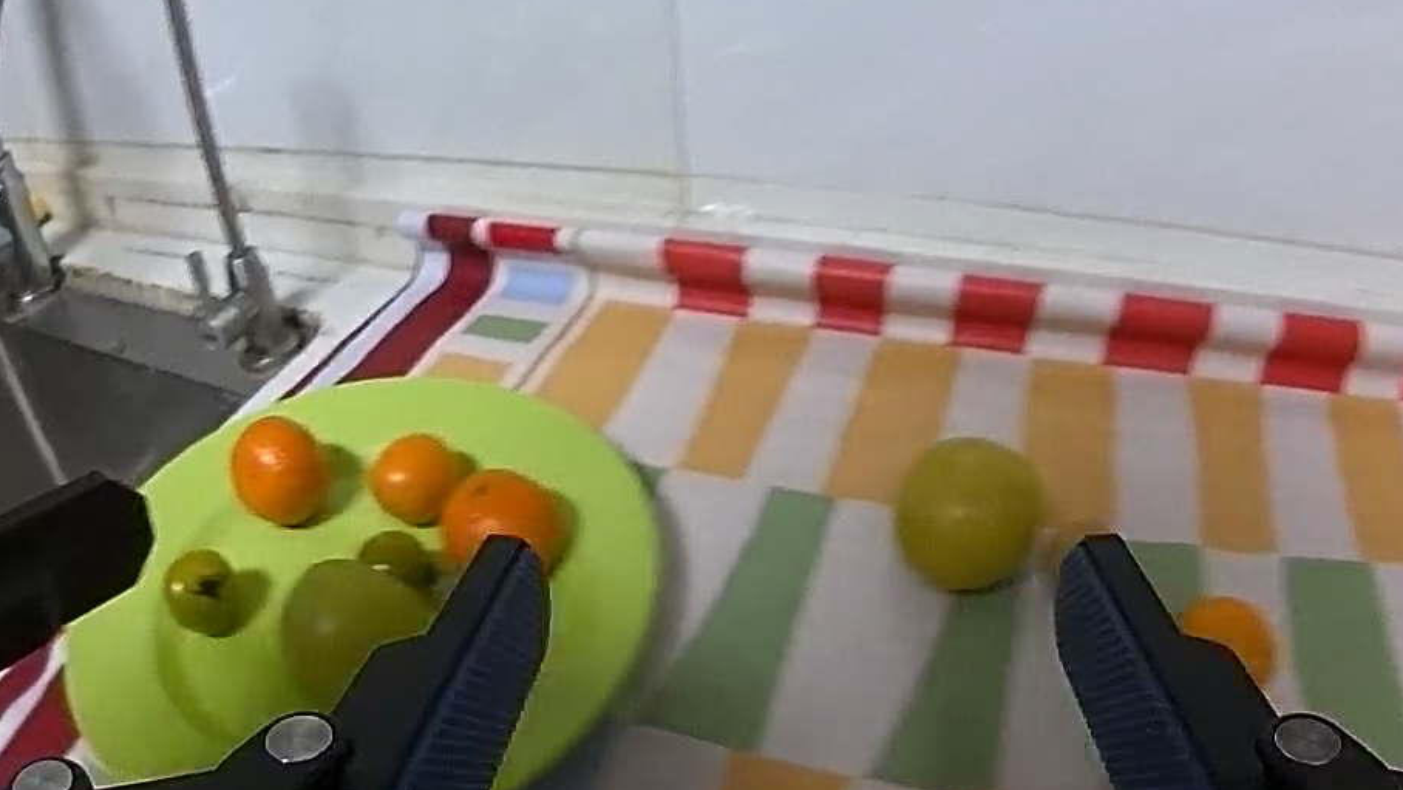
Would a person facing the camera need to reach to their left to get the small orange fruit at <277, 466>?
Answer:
no
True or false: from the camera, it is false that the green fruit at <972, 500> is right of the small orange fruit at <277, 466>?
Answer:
false
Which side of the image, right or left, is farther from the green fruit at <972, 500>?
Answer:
left
